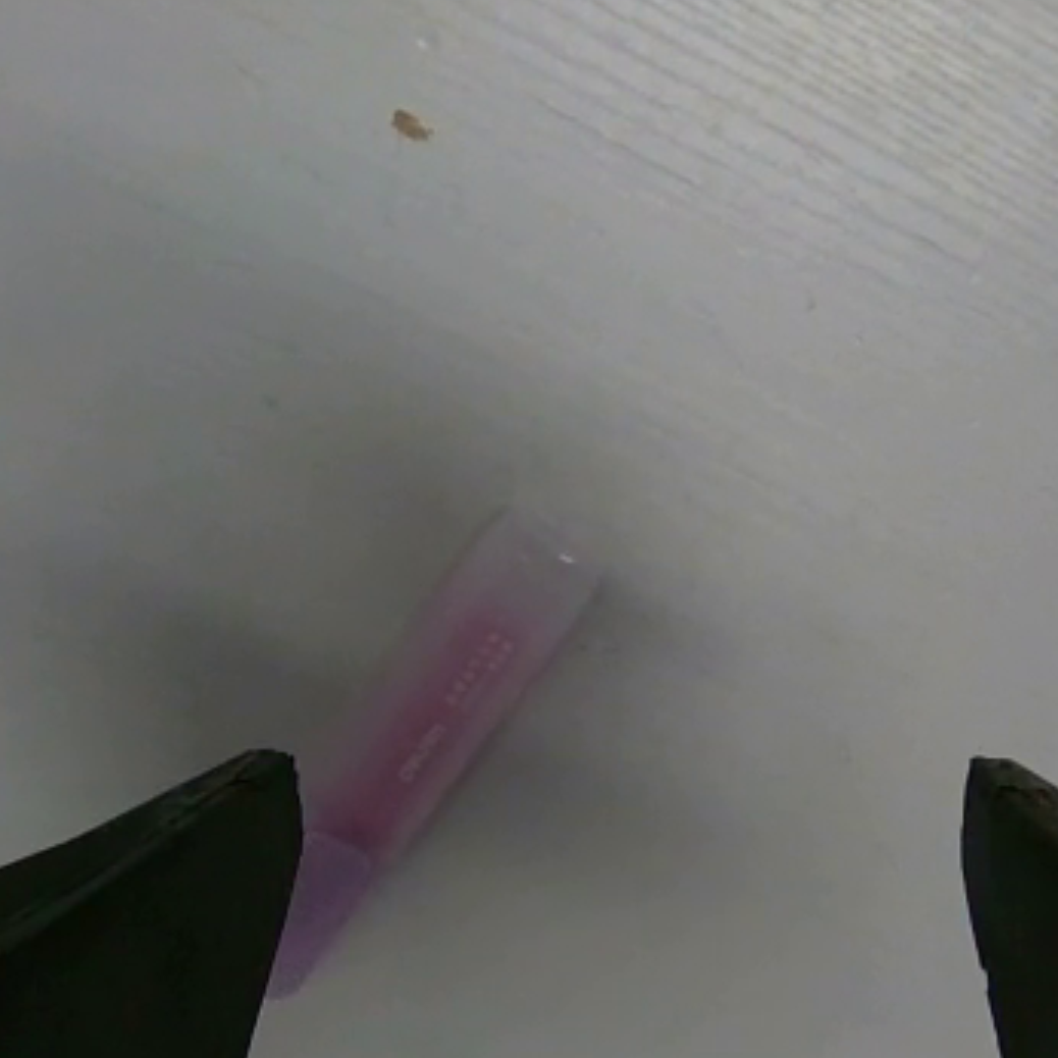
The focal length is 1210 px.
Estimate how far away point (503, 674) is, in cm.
23.2
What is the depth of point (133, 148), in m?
0.201
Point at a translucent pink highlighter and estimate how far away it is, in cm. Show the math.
Location: (490, 628)
Opposite edges: (358, 721), (448, 789)
Size in pixels = sqrt((448 - 358)^2 + (789 - 721)^2) = 113 px
Real size ≈ 2.2 cm
Distance from the camera = focal length * real size / size in pixels = 1210 * 2.2 / 113 = 23.6 cm
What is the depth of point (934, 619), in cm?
24.7
